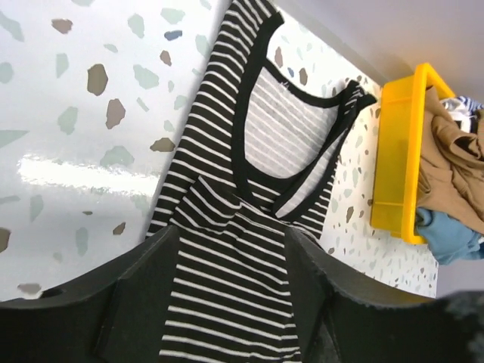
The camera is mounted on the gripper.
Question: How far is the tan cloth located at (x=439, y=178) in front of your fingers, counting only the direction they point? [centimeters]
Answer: 20.9

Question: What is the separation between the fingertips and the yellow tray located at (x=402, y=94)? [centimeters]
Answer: 37.9

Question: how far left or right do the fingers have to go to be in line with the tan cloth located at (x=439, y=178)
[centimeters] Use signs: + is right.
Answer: 29.2

